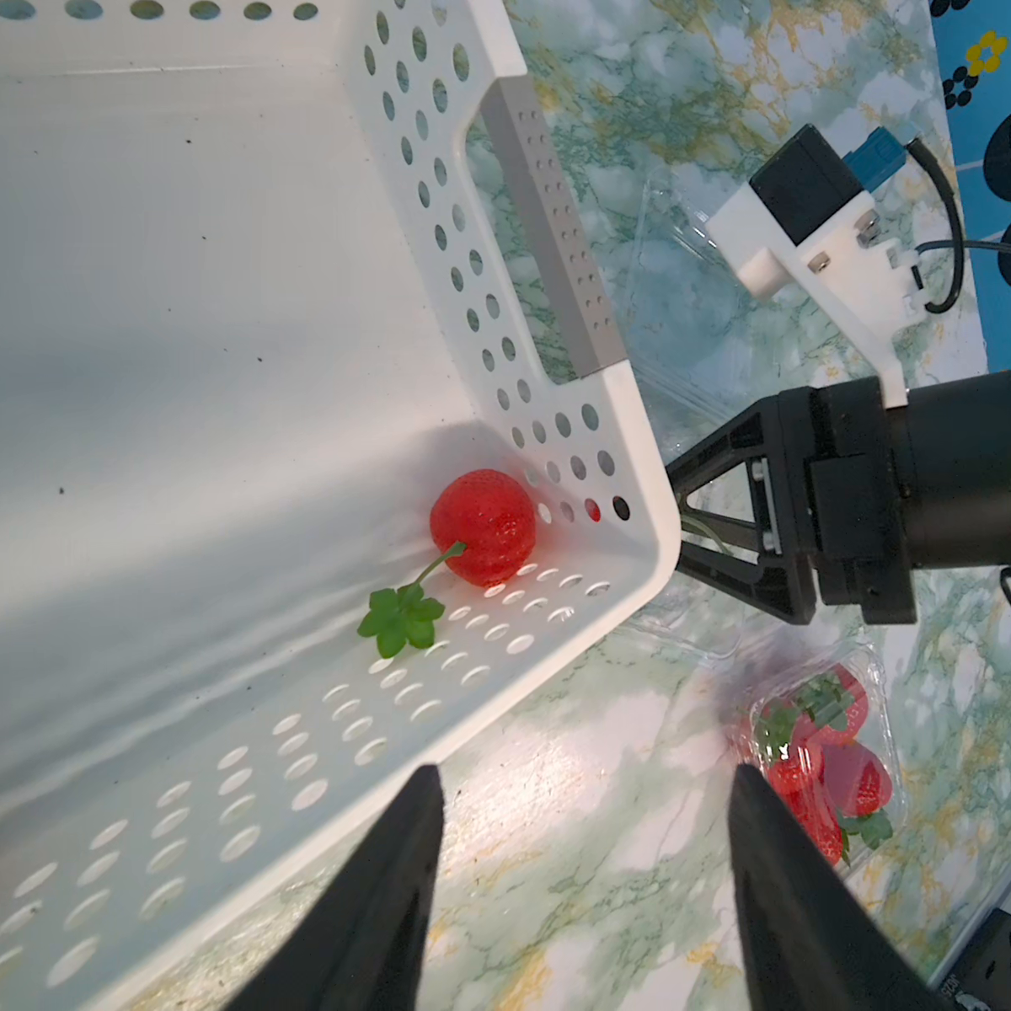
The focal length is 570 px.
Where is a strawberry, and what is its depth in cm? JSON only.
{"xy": [484, 514], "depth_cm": 21.0}
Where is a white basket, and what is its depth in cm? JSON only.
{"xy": [124, 373], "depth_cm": 17.2}
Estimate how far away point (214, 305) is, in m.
0.185
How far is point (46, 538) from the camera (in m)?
0.160
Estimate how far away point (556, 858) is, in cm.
24.1
